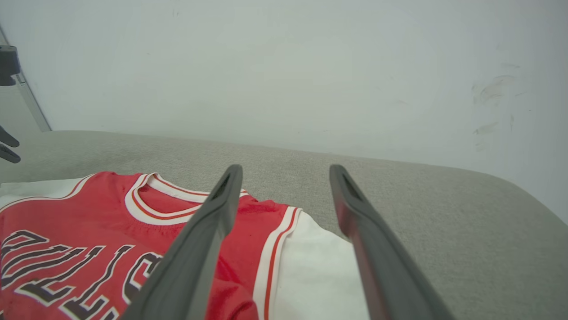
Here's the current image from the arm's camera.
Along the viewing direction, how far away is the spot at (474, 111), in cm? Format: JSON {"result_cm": 49.5}
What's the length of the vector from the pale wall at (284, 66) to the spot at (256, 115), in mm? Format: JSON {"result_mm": 149}
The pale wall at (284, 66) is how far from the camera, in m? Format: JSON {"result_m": 0.533}
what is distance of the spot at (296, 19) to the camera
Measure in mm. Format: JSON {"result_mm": 480}
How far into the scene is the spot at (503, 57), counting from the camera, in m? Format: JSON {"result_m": 0.434}
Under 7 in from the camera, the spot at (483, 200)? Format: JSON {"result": false}
